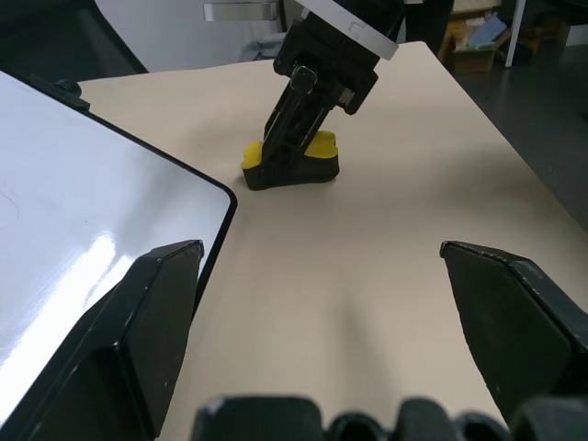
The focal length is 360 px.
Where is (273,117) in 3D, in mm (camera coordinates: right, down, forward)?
(-15, -77, 263)

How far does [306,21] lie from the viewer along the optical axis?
20.7 centimetres

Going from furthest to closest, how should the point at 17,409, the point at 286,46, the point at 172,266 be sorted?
1. the point at 286,46
2. the point at 172,266
3. the point at 17,409

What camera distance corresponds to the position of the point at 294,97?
0.228 m

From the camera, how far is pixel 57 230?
0.150 m

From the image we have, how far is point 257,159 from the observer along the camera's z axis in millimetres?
265

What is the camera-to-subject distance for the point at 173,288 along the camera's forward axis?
78mm

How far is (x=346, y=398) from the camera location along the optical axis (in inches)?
5.99

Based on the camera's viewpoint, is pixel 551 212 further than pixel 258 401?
Yes

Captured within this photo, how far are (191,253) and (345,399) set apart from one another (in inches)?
3.93

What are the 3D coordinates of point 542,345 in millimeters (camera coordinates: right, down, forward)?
(44, 22, 63)

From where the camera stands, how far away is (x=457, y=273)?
3.77 inches

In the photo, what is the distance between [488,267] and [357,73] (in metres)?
0.177

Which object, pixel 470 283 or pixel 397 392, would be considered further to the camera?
pixel 397 392

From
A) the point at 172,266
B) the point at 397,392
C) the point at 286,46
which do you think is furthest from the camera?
the point at 286,46

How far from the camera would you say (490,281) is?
78 millimetres

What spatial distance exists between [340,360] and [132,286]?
0.125m

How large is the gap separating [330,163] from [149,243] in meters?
0.146

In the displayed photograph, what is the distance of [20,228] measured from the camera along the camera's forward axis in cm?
14.2

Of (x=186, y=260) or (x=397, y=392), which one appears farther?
(x=397, y=392)

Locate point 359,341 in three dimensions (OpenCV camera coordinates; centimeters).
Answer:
(3.2, 5.7, 17.3)

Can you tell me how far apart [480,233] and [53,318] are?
225 mm

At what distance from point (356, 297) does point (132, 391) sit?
0.148m
